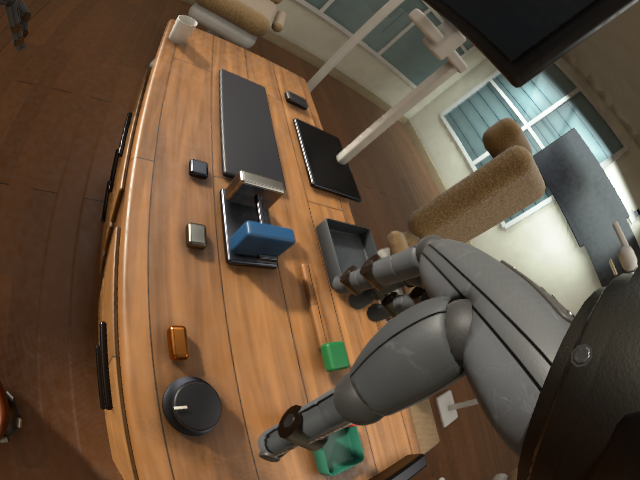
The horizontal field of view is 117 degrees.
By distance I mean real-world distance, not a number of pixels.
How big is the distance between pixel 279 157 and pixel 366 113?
402.4 cm

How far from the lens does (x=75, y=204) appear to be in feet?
3.86

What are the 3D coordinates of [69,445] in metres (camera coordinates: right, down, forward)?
(-0.926, 0.760, 0.720)

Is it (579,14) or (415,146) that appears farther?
(415,146)

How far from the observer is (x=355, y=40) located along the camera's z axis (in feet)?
4.85

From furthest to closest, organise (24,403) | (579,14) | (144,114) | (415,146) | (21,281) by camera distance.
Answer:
(415,146)
(21,281)
(24,403)
(144,114)
(579,14)

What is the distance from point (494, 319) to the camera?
63 mm

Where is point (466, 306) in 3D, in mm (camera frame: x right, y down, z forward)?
(38, 17, 74)

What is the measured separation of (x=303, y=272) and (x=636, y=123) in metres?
4.44

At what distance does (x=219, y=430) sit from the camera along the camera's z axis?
1.366 ft

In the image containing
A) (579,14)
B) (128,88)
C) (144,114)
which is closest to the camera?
(579,14)

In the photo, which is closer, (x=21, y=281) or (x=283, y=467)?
(x=283, y=467)

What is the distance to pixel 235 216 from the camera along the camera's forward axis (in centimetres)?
63.4

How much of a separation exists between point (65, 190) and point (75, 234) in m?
0.25

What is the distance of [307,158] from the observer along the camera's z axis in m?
0.93

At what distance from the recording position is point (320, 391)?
0.58 meters

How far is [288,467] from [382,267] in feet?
1.65

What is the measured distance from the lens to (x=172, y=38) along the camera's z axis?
2.585 ft

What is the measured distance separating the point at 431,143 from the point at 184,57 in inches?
200.24

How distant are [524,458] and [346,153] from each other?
101.7 cm

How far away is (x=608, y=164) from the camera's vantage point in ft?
9.40

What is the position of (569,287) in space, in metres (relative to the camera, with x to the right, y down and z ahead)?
(3.294, 0.627, 3.210)
